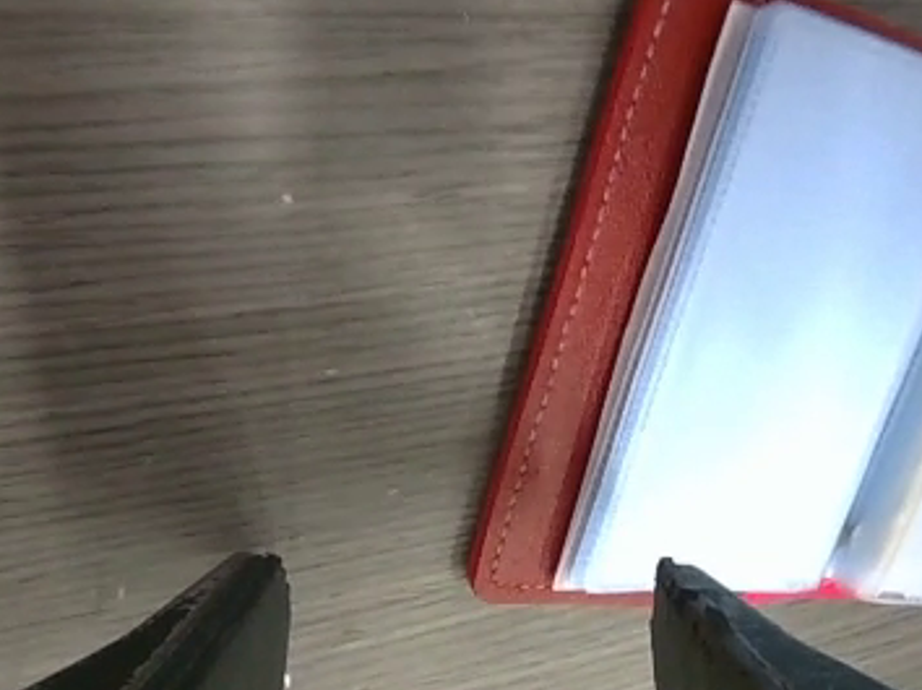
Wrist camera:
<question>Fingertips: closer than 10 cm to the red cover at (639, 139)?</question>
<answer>Yes.</answer>
